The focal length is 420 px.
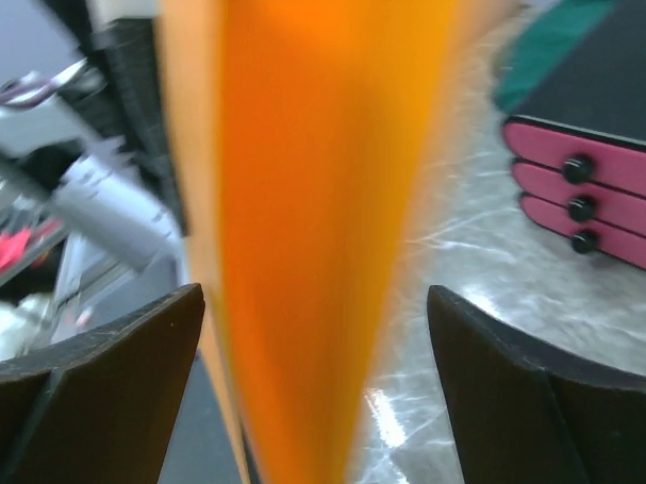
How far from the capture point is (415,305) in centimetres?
55.7

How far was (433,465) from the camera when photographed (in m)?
0.434

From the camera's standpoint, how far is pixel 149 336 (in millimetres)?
103

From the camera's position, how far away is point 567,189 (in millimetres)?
432

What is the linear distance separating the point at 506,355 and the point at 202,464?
59.8 cm

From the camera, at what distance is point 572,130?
0.370 metres

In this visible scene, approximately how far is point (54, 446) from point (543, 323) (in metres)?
0.493

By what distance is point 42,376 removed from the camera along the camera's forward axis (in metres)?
0.069

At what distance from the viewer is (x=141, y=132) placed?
0.810 feet

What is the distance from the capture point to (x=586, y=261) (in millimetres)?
479

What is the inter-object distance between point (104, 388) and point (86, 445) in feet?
0.033

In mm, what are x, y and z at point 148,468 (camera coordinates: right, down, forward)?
(-43, 55, 102)

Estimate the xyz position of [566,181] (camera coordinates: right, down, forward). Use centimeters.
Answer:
(22.8, -5.7, 38.5)

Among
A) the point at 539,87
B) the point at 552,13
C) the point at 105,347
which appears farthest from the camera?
the point at 552,13

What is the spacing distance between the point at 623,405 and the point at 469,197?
60.6cm

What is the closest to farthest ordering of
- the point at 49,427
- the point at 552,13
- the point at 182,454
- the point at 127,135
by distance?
the point at 49,427 → the point at 127,135 → the point at 182,454 → the point at 552,13

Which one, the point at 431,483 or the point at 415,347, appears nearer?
the point at 431,483

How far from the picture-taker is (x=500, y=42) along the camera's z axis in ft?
2.639

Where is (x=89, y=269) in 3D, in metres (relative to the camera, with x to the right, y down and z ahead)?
(-0.580, 0.069, 1.041)

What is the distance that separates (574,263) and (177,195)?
1.490ft

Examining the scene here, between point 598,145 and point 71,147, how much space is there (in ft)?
2.016

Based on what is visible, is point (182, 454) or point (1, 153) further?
point (182, 454)

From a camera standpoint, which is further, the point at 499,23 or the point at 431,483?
the point at 499,23
